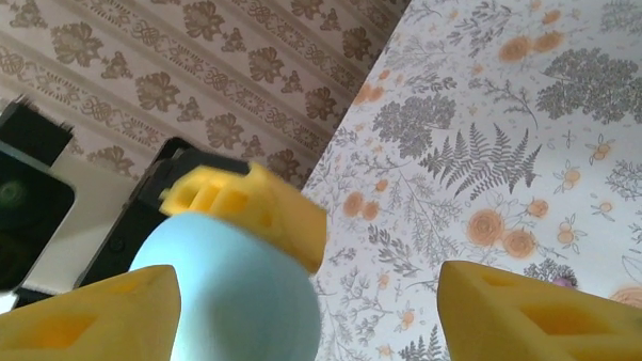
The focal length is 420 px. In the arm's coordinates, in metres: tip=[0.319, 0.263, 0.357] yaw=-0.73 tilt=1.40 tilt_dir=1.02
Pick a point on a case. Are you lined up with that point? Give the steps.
Case: pixel (239, 311)
Going straight down, the gripper lands: below the picture
Error right in the picture: about -0.014 m
Error up in the picture: about -0.004 m
Picture right, in the arm's axes = (cos(yaw), sin(yaw)) = (cos(-0.73), sin(-0.73)) = (0.745, -0.667)
Picture up, in the arm's axes = (-sin(yaw), cos(yaw)) = (0.667, 0.745)
Move = error right * picture right + error up * picture up = -0.014 * (0.745, -0.667) + (-0.004) * (0.667, 0.745) = (-0.013, 0.006) m
Target = tip + move = (0.319, 0.263) + (-0.013, 0.006) = (0.306, 0.269) m
Distance to move = sqrt((-0.013)^2 + 0.006^2) = 0.014 m
Lined up (within 0.02 m)? 0.014 < 0.02, so yes
